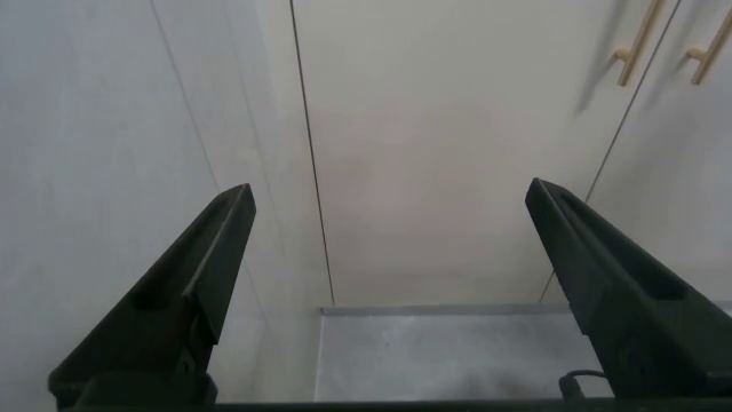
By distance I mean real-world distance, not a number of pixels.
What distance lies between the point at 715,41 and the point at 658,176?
0.182 meters

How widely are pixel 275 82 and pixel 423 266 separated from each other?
37.8 cm

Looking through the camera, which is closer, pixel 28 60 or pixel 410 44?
pixel 28 60

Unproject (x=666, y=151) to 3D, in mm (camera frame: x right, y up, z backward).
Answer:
(389, 76, -473)

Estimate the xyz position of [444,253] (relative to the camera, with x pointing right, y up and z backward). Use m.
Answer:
(0.129, -0.069, -0.605)

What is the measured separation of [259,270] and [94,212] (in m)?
0.214

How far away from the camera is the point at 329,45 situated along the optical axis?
37.2cm

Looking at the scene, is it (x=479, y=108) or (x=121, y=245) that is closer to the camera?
(x=121, y=245)

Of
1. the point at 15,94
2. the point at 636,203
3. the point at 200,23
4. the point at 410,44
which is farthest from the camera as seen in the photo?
the point at 636,203

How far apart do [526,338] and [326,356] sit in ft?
1.328

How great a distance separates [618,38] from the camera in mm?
378

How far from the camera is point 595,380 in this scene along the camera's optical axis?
2.288 feet

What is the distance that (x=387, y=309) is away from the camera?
2.471ft

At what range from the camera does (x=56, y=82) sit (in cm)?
12.9

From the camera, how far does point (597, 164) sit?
1.599ft

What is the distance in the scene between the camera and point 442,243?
0.588m

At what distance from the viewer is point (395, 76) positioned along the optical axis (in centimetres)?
39.6
